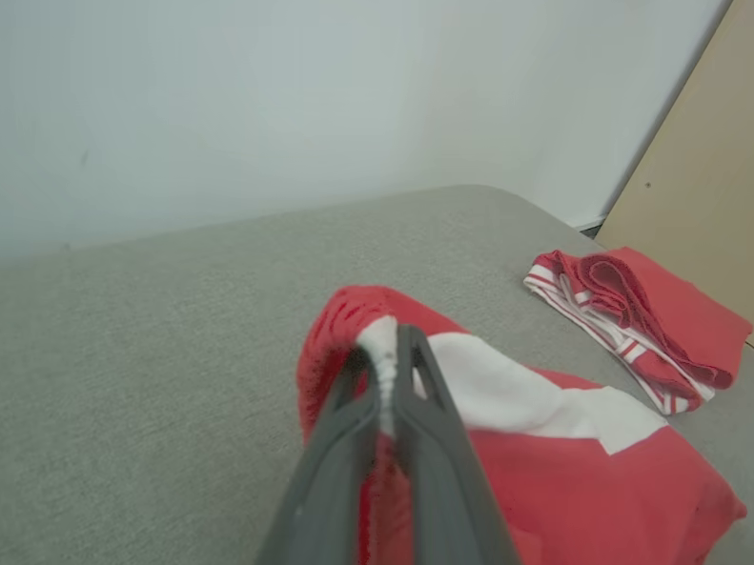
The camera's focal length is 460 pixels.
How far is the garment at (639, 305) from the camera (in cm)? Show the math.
Physical size ≈ 14.4 cm
Endpoints: (587, 256), (726, 387)
Size in the image = √((726 − 587)² + (387 − 256)²) = 191 px
Distance from the camera = focal length × physical size / size in the image = 460 × 14.4 / 191 = 34.7 cm
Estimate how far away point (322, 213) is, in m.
0.440
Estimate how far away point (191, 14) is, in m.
0.398
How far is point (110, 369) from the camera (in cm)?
23.7
